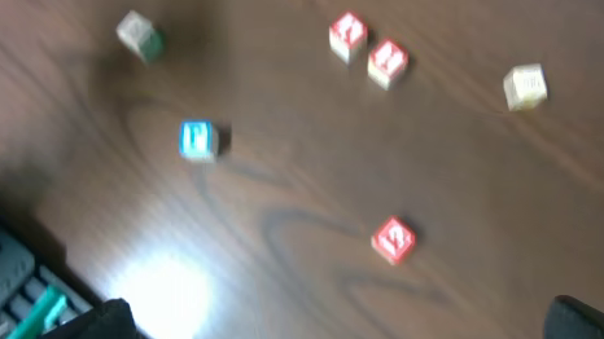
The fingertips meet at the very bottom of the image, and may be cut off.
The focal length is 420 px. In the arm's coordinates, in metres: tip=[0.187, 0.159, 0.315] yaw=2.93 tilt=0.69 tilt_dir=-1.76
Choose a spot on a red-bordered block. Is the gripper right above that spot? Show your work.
Red-bordered block: at (350, 30)
Going straight down, the gripper lands at: (341, 298)
Offset right in the image ≈ 0.009 m
Offset up in the image ≈ 0.273 m
Image right, in the arm's axes = (cos(yaw), sin(yaw)) = (cos(2.93), sin(2.93)) = (-0.978, 0.210)
Image up, in the arm's axes = (-sin(yaw), cos(yaw)) = (-0.210, -0.978)
Move = offset right × image right + offset up × image up = 0.009 × (-0.978, 0.210) + 0.273 × (-0.210, -0.978) = (-0.066, -0.265) m
Target = tip + move = (0.187, 0.159) + (-0.066, -0.265) = (0.121, -0.106) m
Length of the move = √((-0.066)² + (-0.265)²) = 0.273 m
Lined up (within 0.02 m)? 0.273 ≥ 0.02, so no
